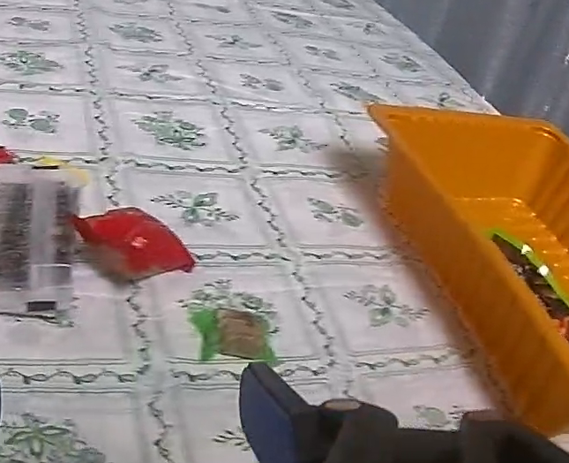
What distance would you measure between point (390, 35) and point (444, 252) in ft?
1.480

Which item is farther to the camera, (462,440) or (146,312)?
(146,312)

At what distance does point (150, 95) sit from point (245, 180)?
0.112 m

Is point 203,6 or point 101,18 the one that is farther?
point 203,6

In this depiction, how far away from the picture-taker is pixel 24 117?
1.391 feet

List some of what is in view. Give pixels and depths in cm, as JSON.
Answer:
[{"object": "red packet", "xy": [136, 241], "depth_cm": 31.5}, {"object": "green-wrapped snack", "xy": [235, 334], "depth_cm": 33.6}, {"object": "long grey packet", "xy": [30, 246], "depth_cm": 30.3}]

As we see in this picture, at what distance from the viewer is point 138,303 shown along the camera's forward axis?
13.01 inches

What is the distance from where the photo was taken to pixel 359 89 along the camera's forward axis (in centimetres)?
62.5

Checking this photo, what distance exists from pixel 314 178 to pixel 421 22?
0.755 meters

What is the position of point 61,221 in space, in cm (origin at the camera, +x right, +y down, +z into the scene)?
(-11.1, -0.5, 31.7)

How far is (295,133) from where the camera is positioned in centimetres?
51.7

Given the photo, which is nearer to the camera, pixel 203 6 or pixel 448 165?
pixel 448 165

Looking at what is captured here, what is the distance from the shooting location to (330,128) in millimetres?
541

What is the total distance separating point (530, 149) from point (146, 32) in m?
0.365

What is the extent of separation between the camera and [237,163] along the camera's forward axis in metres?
0.462

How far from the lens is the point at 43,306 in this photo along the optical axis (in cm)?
29.4

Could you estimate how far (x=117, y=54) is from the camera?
1.768 ft

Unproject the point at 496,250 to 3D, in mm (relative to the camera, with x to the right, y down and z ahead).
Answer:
(119, 11, 355)
